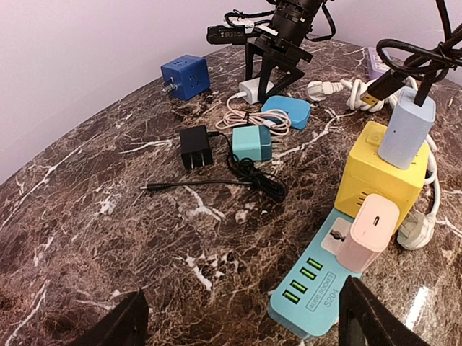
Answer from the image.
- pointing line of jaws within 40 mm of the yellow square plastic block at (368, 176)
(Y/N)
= N
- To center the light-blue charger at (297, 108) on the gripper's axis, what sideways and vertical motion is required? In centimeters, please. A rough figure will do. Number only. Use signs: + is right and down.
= (10, -4)
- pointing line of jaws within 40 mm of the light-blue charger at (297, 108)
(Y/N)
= N
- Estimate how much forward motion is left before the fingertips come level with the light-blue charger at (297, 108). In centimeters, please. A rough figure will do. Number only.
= 28
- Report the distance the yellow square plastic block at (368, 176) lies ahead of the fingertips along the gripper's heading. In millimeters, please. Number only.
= 78
